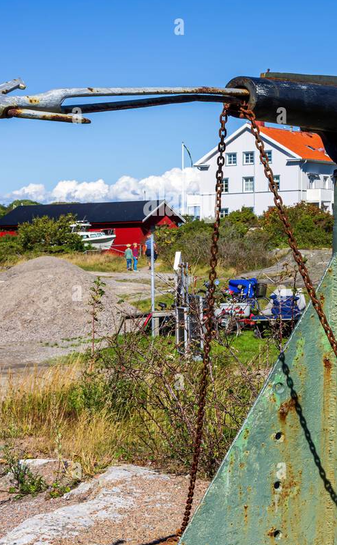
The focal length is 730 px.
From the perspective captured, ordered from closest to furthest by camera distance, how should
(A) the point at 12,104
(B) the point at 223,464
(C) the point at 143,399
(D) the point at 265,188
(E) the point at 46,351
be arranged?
(A) the point at 12,104, (B) the point at 223,464, (C) the point at 143,399, (E) the point at 46,351, (D) the point at 265,188

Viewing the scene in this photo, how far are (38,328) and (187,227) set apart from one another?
17108 mm

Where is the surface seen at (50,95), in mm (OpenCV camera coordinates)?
(-370, -551, 2273)

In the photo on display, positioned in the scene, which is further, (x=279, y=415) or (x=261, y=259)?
(x=261, y=259)

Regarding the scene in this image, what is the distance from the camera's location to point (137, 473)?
4.64 metres

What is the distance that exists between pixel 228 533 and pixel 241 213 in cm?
3435

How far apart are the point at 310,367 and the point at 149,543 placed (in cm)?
125

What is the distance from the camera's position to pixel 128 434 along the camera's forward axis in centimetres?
565

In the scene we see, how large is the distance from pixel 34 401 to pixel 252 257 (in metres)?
19.9

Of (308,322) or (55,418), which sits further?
(55,418)

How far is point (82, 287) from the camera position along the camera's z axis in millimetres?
18782

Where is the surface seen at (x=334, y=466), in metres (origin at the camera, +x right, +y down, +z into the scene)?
(0.61, 0.71, 2.71)

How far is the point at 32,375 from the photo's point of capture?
7307 millimetres

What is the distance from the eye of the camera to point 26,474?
4974mm

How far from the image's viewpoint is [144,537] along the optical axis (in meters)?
3.48

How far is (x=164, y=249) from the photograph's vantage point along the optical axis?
2684cm

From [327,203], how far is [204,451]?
119 ft

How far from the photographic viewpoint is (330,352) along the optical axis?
2717 mm

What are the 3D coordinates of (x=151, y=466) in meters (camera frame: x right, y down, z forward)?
(-0.11, 1.28, 4.91)

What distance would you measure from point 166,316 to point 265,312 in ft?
9.30

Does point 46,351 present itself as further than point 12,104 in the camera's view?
Yes

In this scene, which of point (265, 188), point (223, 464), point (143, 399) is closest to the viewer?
point (223, 464)

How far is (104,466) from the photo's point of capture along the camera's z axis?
5118 mm
